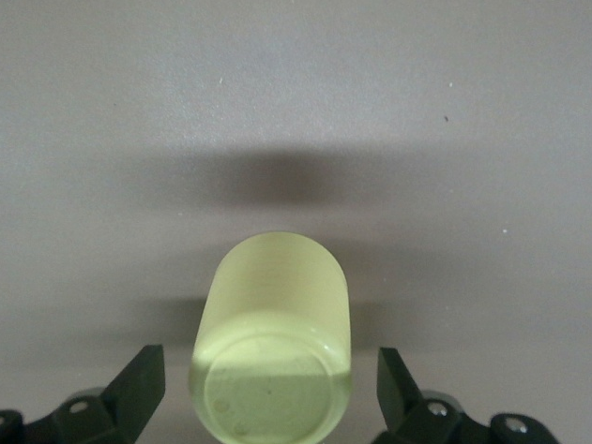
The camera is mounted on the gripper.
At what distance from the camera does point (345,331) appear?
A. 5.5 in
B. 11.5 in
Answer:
A.
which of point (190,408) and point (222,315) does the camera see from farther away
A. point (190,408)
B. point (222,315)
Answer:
A.
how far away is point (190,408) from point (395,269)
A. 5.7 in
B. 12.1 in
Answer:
A.
